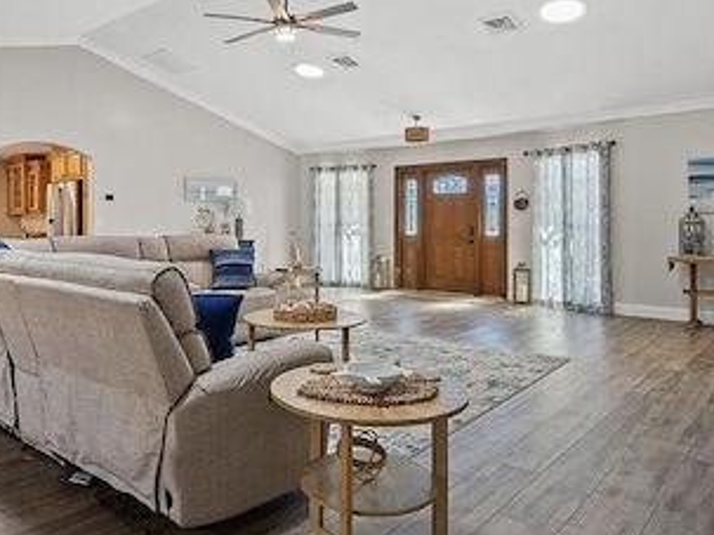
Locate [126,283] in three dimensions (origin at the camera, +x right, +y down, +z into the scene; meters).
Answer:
(-0.92, 0.06, 2.41)

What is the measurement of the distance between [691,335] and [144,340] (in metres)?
5.93

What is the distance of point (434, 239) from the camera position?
32.2ft

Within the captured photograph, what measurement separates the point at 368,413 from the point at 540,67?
5584mm

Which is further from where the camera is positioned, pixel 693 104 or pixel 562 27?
pixel 693 104

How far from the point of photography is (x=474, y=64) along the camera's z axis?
6.73 meters

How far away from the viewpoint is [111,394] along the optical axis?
2.57 m

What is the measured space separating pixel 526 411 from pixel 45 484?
2.70 metres

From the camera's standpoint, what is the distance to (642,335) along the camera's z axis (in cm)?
657

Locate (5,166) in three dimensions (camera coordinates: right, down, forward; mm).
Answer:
(-5991, -1726, 10034)

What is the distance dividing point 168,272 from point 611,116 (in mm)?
6735

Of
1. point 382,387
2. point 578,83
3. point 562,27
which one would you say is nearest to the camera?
point 382,387

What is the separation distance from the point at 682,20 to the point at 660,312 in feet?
11.3

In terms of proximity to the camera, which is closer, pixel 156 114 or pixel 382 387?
pixel 382 387

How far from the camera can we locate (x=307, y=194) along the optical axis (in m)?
10.9

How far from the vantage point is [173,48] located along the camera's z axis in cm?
716

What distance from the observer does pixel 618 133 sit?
783cm

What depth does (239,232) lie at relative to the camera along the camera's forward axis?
31.4 ft

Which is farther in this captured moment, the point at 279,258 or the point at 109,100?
the point at 279,258

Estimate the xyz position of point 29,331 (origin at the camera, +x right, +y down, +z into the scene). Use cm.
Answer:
(-156, 30, 287)

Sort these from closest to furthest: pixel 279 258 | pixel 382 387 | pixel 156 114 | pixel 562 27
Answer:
pixel 382 387 < pixel 562 27 < pixel 156 114 < pixel 279 258

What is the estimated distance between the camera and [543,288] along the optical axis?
858cm

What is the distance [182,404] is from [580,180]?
6.94 meters
